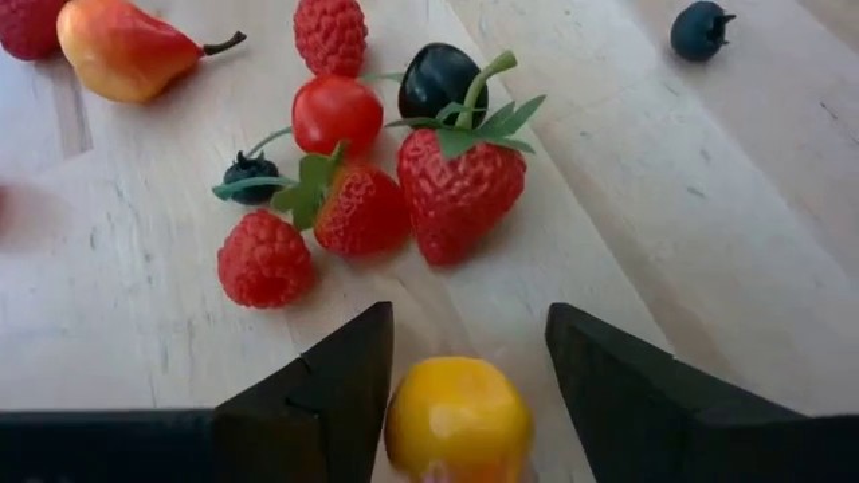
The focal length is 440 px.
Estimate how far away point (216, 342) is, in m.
0.114
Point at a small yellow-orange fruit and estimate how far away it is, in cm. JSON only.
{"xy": [457, 416], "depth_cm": 7.9}
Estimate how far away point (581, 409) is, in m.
0.088
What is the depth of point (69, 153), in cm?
13.8
